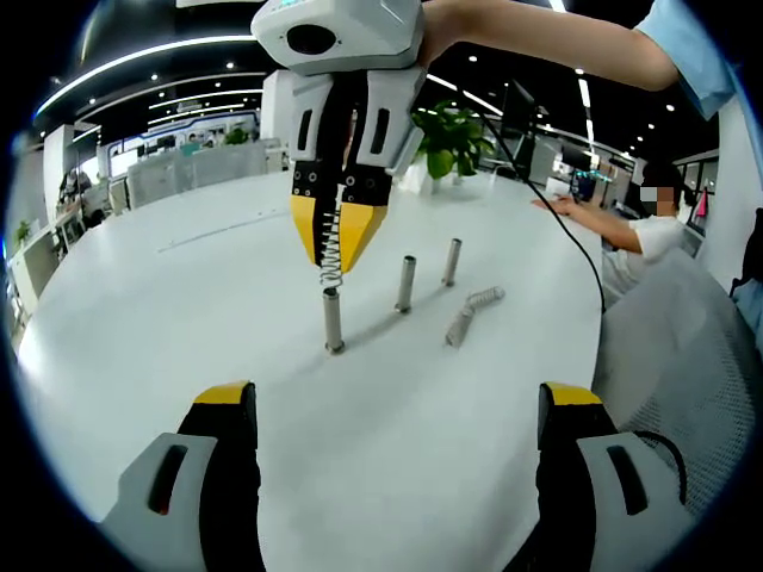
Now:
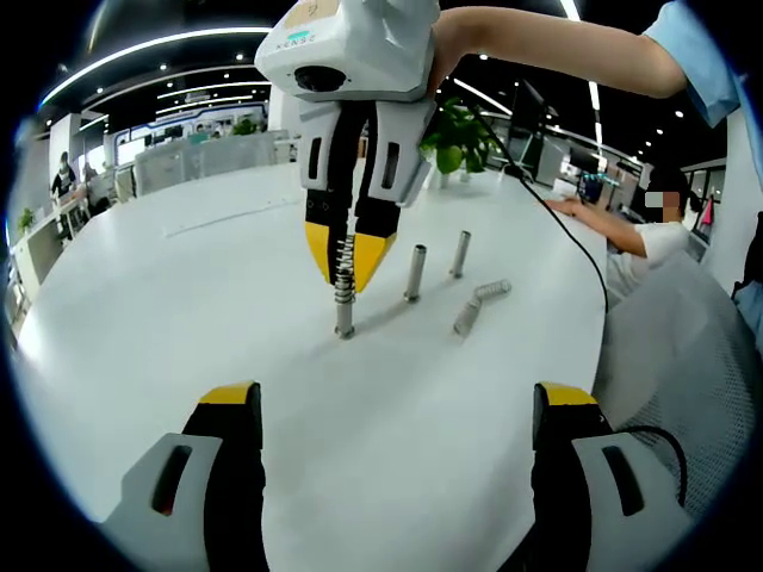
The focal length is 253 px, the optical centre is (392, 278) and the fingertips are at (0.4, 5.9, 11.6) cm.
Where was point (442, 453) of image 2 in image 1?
[439, 463]
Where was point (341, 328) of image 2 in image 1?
[331, 343]
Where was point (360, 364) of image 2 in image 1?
[353, 377]
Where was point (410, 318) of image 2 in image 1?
[402, 330]
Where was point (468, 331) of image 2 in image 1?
[461, 341]
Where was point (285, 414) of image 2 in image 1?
[279, 426]
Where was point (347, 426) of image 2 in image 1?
[341, 438]
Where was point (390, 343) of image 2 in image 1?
[382, 356]
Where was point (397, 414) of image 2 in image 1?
[391, 426]
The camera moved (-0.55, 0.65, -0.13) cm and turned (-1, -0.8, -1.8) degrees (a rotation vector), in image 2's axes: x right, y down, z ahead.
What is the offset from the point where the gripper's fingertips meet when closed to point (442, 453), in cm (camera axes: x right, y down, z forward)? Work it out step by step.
In image 1: (439, 463)
Lens distortion: too large to triangulate
Estimated depth ≈ 12.5 cm
Right of the camera ≈ 3.1 cm
Down from the camera ≈ 10.7 cm
Offset = (right, down, depth) - fingertips = (3.1, 10.7, 12.5) - (0.4, 5.9, 11.6) = (2.7, 4.8, 0.9) cm
If I closed now, would that point be between the fingertips? no
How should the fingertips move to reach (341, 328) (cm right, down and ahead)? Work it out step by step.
In image 1: (331, 343)
Lens distortion: small
Without the rotation = (331, 343) rotated by (1, 0.8, 1.8) degrees = (333, 336)
Parallax in x = 333 - 341 = -8 px, too small to triangulate
Estimated depth ≈ 19.5 cm
Right of the camera = (x - centre x) * depth / focal length = (341 - 392) * 19.5 / 253 = -3.9 cm
Down from the camera = (y - centre y) * depth / focal length = (328 - 278) * 19.5 / 253 = 3.9 cm
Offset = (right, down, depth) - fingertips = (-3.9, 3.9, 19.5) - (0.4, 5.9, 11.6) = (-4.3, -2.0, 7.9) cm
If I closed now, would that point be between the fingertips? no
